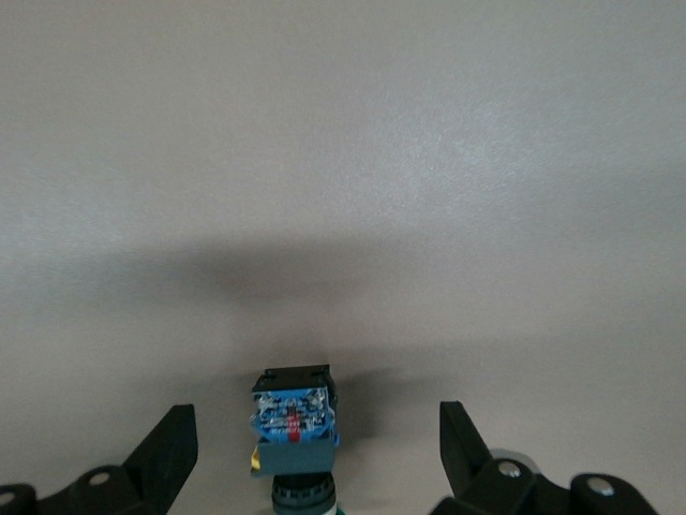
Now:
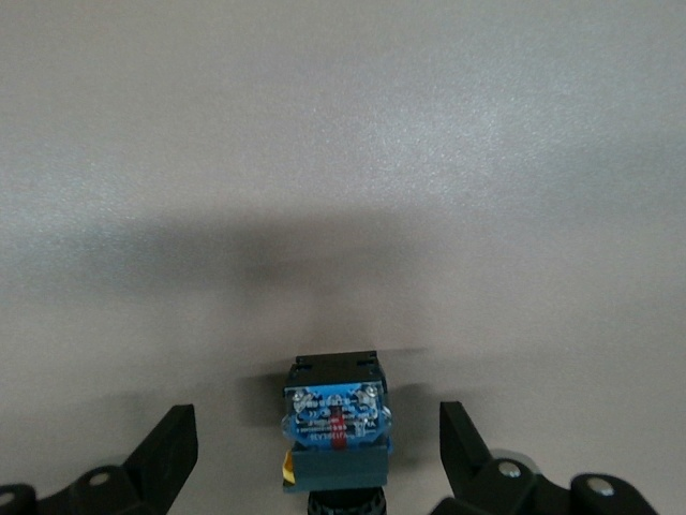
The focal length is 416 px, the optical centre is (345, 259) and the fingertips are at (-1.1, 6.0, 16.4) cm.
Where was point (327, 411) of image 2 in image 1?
[284, 411]
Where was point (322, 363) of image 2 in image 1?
[284, 374]
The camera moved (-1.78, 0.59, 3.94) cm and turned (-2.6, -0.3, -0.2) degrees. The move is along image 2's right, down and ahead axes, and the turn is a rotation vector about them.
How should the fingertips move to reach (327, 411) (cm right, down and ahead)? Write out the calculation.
In image 1: (284, 411)
Lens distortion: small
Without the rotation = (284, 411) rotated by (2.6, 0.3, 0.2) degrees = (287, 390)
Shift in x = 287 - 327 = -40 px
Pixels from centre = 287 - 345 = -58 px
Depth = (focal length * move right - pixels from centre * move ahead) / shift = (416 * (-1.78) - (-58) * 3.94) / (-40) = (-740.48 - (-228.52)) / (-40) = -511.96 / (-40) = 12.8 cm
Right of the camera = (x - centre x) * depth / focal length = (327 - 345) * 12.8 / 416 = -0.6 cm
Down from the camera = (y - centre y) * depth / focal length = (411 - 259) * 12.8 / 416 = 4.7 cm
Offset = (right, down, depth) - fingertips = (-0.6, 4.7, 12.8) - (-1.1, 6.0, 16.4) = (0.5, -1.3, -3.6) cm
Would closing now pinch that exact spot? maybe
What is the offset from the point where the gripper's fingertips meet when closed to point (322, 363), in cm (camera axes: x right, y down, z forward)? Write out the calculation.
In image 1: (284, 374)
Lens distortion: small
Without the rotation = (284, 374) rotated by (2.6, 0.3, 0.2) degrees = (287, 354)
Shift in x = 287 - 322 = -35 px
Pixels from centre = 287 - 345 = -58 px
Depth = (focal length * move right - pixels from centre * move ahead) / shift = (416 * (-1.78) - (-58) * 3.94) / (-35) = (-740.48 - (-228.52)) / (-35) = -511.96 / (-35) = 14.6 cm
Right of the camera = (x - centre x) * depth / focal length = (322 - 345) * 14.6 / 416 = -0.8 cm
Down from the camera = (y - centre y) * depth / focal length = (363 - 259) * 14.6 / 416 = 3.6 cm
Offset = (right, down, depth) - fingertips = (-0.8, 3.6, 14.6) - (-1.1, 6.0, 16.4) = (0.3, -2.4, -1.8) cm
Would closing now pinch that exact spot? no
